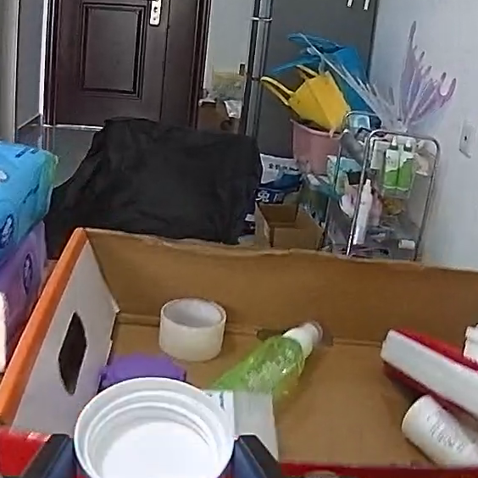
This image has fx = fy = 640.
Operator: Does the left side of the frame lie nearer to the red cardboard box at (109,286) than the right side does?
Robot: Yes.
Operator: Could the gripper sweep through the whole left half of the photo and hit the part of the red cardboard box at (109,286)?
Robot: Yes.
